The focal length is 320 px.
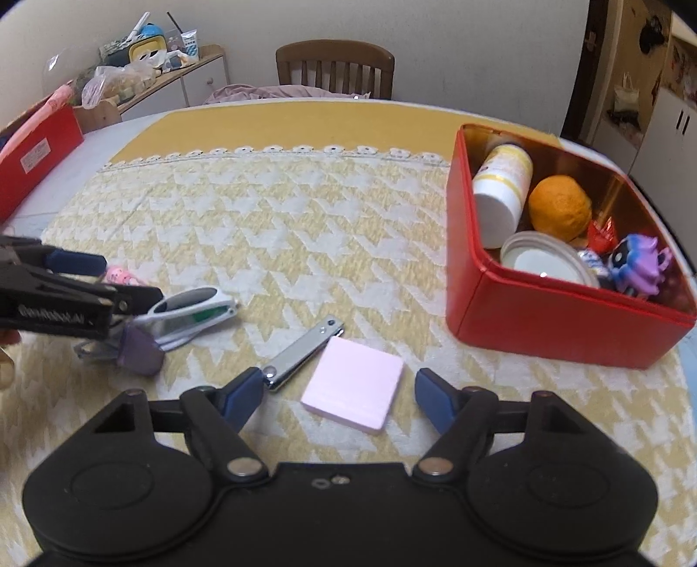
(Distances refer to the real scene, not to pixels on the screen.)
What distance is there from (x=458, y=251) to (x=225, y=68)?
1215 millimetres

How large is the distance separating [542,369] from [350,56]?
1.016 m

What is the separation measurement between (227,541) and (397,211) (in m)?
0.255

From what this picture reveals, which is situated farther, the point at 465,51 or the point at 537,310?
the point at 465,51

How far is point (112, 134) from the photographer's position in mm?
469

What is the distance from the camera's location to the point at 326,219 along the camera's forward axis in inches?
9.98

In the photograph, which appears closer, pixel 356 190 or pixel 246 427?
pixel 246 427

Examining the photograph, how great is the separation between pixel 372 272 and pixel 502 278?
0.322 ft

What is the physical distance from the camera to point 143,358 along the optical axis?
6.26 inches

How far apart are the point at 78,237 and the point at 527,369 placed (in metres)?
0.426

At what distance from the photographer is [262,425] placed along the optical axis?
0.156m

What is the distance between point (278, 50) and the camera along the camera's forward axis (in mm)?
858

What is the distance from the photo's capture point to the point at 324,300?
0.673ft

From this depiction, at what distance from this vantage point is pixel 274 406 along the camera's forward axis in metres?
0.162

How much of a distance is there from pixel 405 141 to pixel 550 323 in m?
0.275

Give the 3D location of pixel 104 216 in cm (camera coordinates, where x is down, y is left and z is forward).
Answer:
(-9.0, 26.3, 28.2)

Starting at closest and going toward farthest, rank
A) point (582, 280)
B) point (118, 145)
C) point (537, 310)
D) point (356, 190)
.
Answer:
1. point (537, 310)
2. point (582, 280)
3. point (356, 190)
4. point (118, 145)

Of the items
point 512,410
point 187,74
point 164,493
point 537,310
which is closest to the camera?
point 164,493

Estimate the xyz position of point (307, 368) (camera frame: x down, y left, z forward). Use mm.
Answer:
(39, 19, 176)

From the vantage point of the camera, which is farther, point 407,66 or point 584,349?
point 407,66

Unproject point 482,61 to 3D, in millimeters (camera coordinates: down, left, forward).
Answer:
(-805, -483, 813)

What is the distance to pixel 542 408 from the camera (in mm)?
74

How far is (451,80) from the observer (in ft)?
2.945
